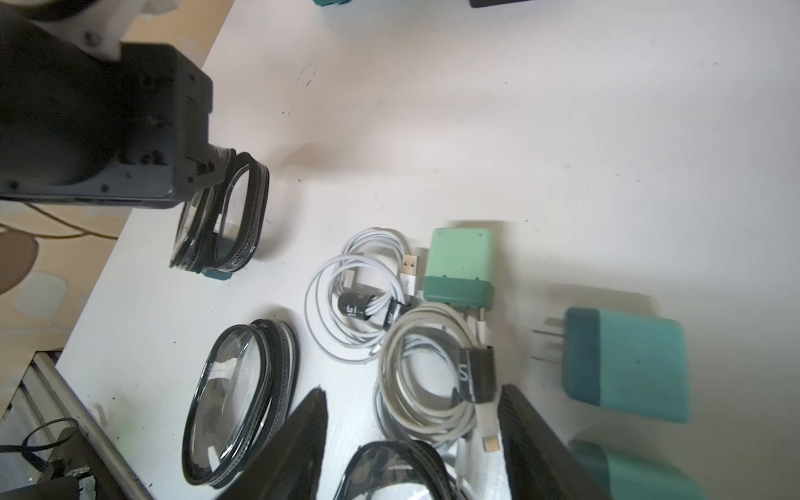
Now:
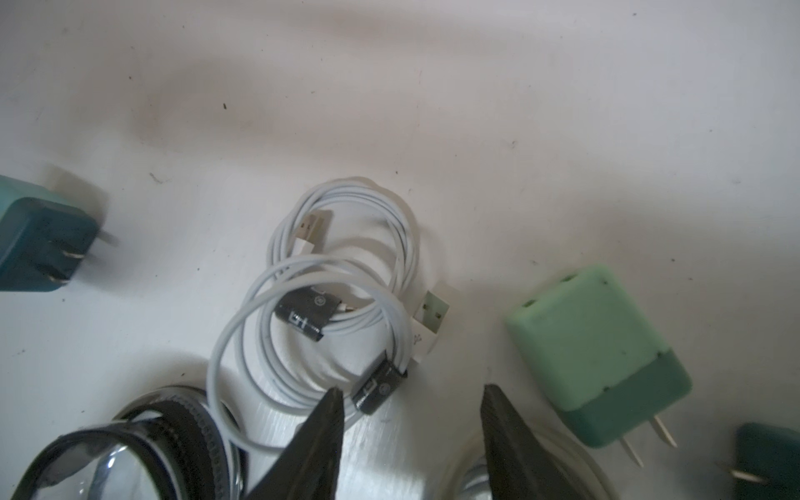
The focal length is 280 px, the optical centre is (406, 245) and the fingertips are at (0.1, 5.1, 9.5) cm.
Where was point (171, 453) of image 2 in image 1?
[267, 341]
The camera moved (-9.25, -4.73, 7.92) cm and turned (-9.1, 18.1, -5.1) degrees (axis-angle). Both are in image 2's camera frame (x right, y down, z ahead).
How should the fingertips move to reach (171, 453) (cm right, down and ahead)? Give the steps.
In image 1: (267, 341)
Lens distortion: small
With the camera's turn undone = (267, 341) rotated by (9.1, -18.1, 5.1) degrees = (133, 291)
Shift in y = 291 - 453 = -162 px
Pixels from centre = 291 - 245 = 46 px
Depth = (focal length · move down - pixels from centre · move ahead) / shift = (280 · (-4.73) - 46 · 7.92) / (-162) = (-1324.4 - 364.32) / (-162) = -1688.72 / (-162) = 10.4 cm
Right of the camera ≈ -8.7 cm
Down from the camera ≈ 7.2 cm
From the fingertips = (right, down, depth) - fingertips = (-8.7, 7.2, 10.4) - (0.1, 5.1, 9.5) = (-8.8, 2.1, 0.9) cm
Between the fingers? no
